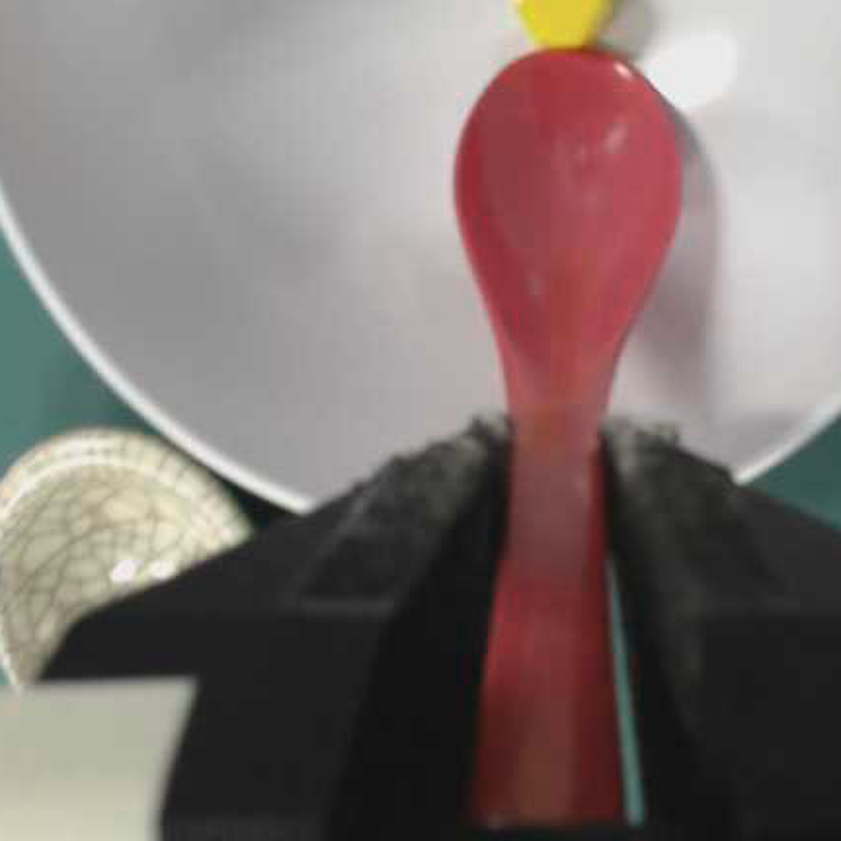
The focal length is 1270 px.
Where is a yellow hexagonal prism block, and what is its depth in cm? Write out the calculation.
Pixel: (559, 6)
Edge pixels: (518, 4), (611, 4)
Span in pixels = 611 − 518 = 93 px
Real span ≈ 1.6 cm
Distance = focal length × real span / span in pixels = 1270 × 1.6 / 93 = 21.8 cm
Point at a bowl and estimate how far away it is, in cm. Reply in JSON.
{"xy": [192, 198], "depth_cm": 21.5}
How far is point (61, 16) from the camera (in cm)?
20.2
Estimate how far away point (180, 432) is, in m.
0.185
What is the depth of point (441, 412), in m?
0.206
